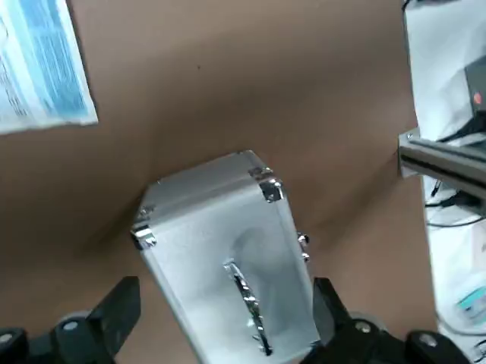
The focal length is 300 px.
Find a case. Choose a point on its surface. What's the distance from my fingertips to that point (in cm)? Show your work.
Where the fingertips would meet: at (228, 281), depth ≈ 15.6 cm
Case: at (227, 249), depth ≈ 30.0 cm
Ahead = object depth - fingertip depth = 30.0 - 15.6 = 14.4 cm
Right of the fingertips ≈ -0.9 cm
Down from the fingertips ≈ 1.4 cm
Straight-line distance = √(ahead² + right² + down²) = √(14.4² + (-0.9)² + 1.4²) = 14.5 cm
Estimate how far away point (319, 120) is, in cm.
43.9
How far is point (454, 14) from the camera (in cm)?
43.8
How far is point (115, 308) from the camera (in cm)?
11.4
